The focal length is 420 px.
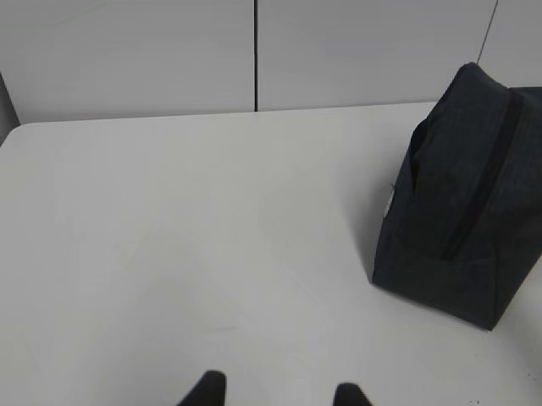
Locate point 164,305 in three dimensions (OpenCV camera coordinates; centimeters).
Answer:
(-10.5, 11.6, 41.5)

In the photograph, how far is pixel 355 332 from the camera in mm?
393

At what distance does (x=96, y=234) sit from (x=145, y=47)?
31.1cm

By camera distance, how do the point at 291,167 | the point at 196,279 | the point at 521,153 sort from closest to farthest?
the point at 521,153, the point at 196,279, the point at 291,167

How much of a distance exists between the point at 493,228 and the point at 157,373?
308 mm

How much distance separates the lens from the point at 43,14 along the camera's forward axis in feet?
1.969

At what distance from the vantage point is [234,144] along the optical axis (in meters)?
0.635

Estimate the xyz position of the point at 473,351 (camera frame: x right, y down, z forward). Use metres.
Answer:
(0.183, 0.147, 0.380)

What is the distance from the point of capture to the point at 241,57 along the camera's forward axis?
664 mm

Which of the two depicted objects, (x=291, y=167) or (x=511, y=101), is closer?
(x=511, y=101)

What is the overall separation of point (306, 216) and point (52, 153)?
1.272 ft

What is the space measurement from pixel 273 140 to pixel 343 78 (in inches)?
6.83

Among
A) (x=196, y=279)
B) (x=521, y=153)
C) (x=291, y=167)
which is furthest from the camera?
(x=291, y=167)

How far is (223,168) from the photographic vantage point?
587 mm

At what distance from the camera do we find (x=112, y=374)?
0.362 m

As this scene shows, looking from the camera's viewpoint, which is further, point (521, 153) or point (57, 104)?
point (57, 104)

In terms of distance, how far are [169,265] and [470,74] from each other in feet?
1.139

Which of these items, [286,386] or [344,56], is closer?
[286,386]

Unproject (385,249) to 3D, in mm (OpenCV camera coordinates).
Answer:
(111, 58, 403)

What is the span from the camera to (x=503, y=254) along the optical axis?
1.163 feet

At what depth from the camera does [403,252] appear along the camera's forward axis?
0.390m

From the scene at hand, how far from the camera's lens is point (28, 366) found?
1.201 feet

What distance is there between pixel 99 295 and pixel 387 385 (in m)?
0.286
